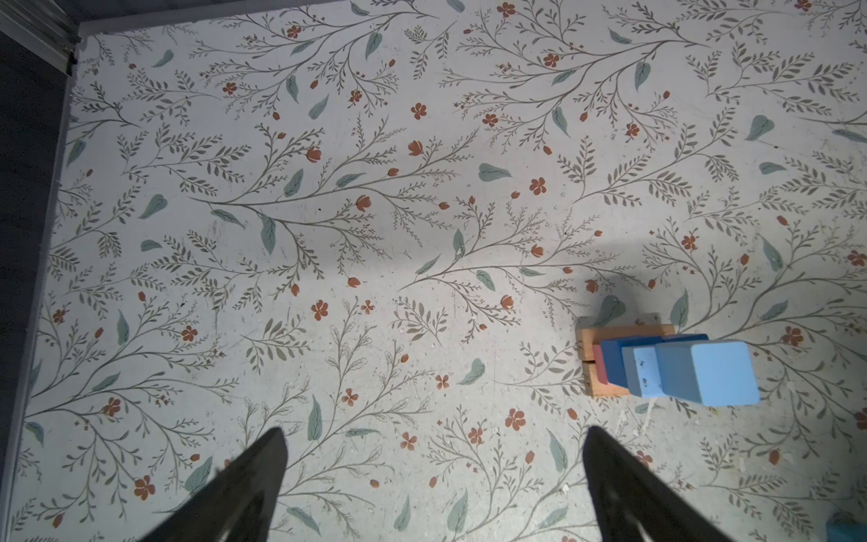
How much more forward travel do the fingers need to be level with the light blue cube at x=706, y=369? 2.4in ahead.
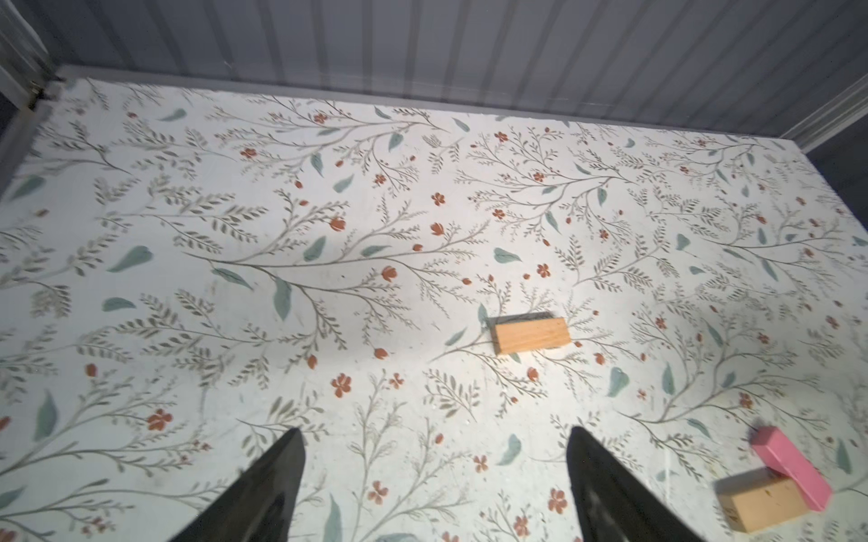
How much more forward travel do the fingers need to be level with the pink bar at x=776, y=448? 4.9in ahead.
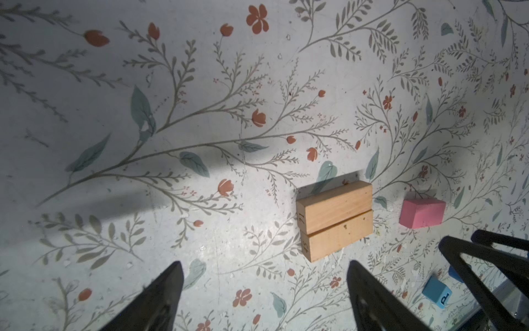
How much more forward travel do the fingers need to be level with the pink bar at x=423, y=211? 4.3in ahead.
